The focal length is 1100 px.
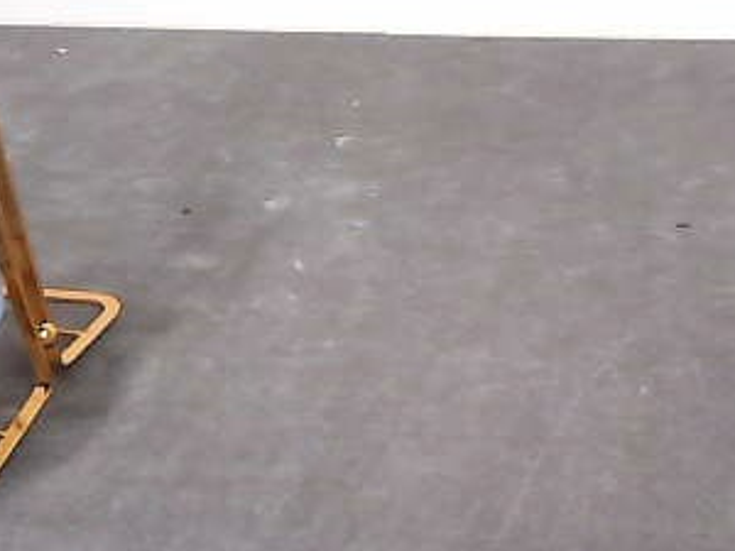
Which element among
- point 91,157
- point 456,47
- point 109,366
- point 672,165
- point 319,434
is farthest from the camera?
point 456,47

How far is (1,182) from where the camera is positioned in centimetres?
36.3

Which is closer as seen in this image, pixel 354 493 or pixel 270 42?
pixel 354 493

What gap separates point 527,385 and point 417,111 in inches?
10.75

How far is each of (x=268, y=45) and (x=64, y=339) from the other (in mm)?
359

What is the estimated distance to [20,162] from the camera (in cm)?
57.2

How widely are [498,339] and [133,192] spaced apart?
0.698 ft

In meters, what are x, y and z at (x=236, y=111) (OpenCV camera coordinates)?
(-0.070, -0.088, 0.624)

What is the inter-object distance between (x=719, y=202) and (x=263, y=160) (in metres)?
0.222

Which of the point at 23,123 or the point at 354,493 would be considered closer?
the point at 354,493

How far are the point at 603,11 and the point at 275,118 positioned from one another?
242mm

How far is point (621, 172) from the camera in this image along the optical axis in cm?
53.3

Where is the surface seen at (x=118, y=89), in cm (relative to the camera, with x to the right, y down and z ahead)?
(-14.0, -10.4, 66.4)

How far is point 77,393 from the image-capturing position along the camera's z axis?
0.387m

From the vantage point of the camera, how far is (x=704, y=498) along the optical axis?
0.317 m

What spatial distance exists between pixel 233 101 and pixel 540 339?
0.299m

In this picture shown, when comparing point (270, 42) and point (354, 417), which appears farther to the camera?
point (270, 42)

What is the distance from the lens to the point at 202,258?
1.551ft

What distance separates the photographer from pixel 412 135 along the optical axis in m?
0.586

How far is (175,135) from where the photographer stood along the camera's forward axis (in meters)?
0.598

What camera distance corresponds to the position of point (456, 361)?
0.392 meters

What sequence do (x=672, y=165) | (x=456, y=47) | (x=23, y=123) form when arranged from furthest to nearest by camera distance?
(x=456, y=47), (x=23, y=123), (x=672, y=165)

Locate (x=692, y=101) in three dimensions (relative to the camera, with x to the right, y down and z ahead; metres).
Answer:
(0.180, -0.097, 0.614)
